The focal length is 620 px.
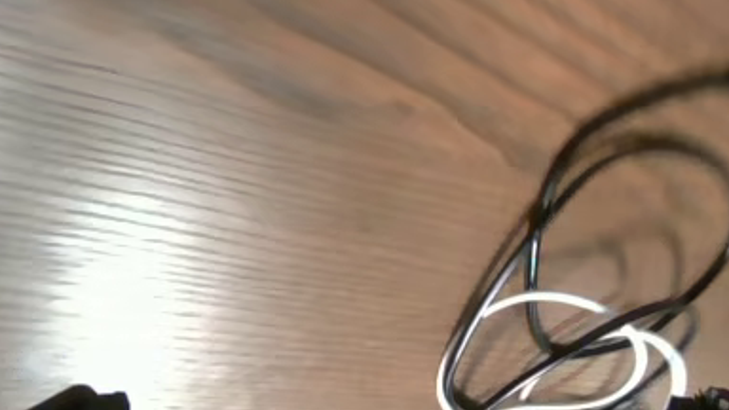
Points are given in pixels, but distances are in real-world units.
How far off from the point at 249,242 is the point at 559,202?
11.3 centimetres

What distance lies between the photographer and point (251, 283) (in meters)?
0.201

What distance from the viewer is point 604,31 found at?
191 mm

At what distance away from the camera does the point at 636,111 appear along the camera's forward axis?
0.214 metres

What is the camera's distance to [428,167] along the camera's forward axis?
0.651 feet

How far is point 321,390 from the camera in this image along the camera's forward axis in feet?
0.788

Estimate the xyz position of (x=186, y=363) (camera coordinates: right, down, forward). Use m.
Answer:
(-0.059, 0.053, 0.211)

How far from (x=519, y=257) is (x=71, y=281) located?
15.0 cm

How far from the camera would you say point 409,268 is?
0.220 metres

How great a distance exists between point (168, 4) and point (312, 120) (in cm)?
4.8

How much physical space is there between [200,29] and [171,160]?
3.7 cm

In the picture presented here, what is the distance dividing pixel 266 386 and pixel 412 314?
2.37 inches

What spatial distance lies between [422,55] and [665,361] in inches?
9.33

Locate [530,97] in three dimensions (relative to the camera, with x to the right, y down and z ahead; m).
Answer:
(0.054, -0.034, 0.196)

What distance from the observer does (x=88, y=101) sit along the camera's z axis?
155mm

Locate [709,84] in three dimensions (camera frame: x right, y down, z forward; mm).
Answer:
(127, -44, 218)

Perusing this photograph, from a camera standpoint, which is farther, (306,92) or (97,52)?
(306,92)

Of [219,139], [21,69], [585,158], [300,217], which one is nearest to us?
[21,69]

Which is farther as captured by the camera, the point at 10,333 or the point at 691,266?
the point at 691,266

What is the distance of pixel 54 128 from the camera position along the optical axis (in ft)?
0.511

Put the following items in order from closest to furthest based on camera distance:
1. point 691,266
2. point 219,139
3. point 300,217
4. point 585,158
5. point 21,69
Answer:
point 21,69
point 219,139
point 300,217
point 585,158
point 691,266

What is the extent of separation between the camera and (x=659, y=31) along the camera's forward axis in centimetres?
19.8

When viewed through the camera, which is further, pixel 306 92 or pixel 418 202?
pixel 418 202
